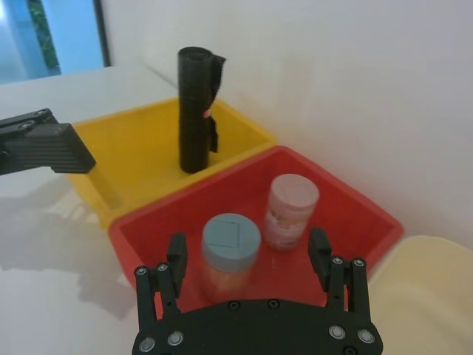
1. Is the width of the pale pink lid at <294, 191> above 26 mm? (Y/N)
Y
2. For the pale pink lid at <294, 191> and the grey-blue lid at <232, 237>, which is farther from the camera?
pale pink lid
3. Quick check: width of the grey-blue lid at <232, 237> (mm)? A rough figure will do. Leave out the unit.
46
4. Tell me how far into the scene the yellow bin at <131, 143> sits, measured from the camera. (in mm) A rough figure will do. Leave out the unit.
421
